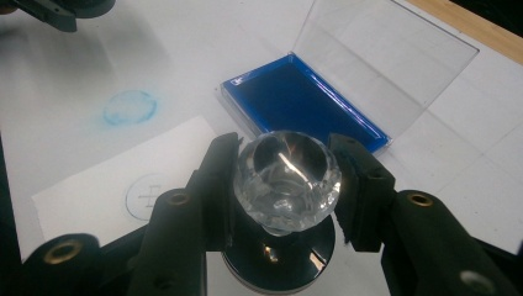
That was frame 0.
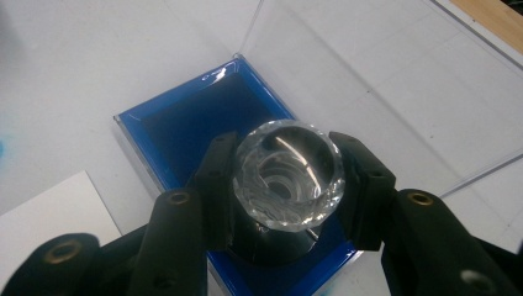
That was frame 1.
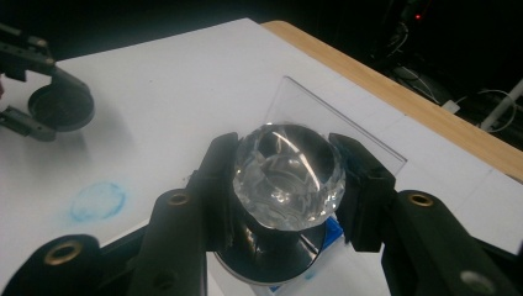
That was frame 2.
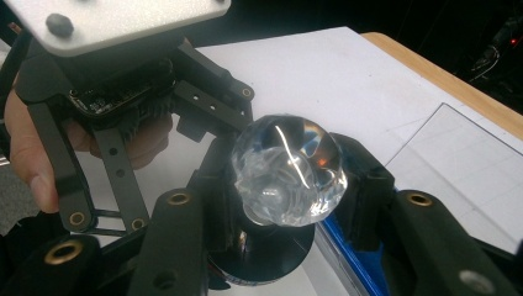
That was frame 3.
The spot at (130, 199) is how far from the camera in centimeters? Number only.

12.2

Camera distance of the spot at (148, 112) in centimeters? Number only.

15.0

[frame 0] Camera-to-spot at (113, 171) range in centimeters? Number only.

21.6

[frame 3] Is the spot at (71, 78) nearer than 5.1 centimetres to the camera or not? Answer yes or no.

no

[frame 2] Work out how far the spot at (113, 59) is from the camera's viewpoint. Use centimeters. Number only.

43.6

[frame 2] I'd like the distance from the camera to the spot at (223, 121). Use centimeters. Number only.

35.2

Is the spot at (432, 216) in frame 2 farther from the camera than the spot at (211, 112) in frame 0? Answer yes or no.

no

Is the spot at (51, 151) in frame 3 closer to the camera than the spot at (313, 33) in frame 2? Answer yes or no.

yes

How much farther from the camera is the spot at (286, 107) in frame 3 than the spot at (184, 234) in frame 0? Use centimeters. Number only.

28.6

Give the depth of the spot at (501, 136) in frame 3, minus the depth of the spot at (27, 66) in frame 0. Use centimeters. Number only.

5.3

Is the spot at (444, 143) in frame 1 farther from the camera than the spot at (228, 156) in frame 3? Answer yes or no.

yes

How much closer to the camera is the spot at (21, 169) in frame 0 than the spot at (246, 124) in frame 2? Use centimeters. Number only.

13.6

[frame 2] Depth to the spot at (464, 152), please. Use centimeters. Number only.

34.0

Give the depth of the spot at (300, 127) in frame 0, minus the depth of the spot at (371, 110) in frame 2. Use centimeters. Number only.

-15.9

